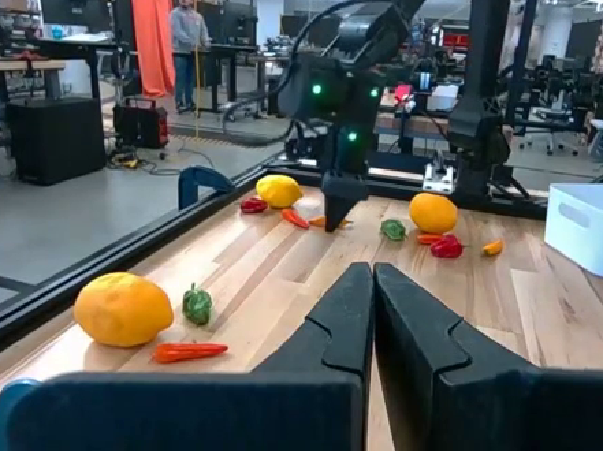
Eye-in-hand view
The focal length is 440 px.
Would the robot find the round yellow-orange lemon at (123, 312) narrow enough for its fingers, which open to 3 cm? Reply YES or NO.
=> NO.
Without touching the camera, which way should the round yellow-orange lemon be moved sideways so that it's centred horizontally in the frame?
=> right
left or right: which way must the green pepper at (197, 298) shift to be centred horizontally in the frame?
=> right
